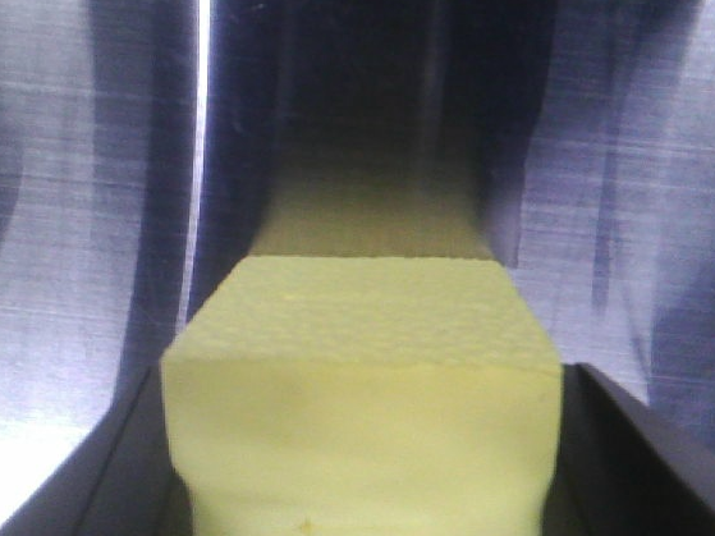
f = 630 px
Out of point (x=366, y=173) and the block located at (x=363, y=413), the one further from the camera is point (x=366, y=173).
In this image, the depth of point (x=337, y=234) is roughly 6in.
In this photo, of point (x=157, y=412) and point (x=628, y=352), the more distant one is point (x=628, y=352).
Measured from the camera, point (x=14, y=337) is 6in away.
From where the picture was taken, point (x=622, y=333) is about 6in away.
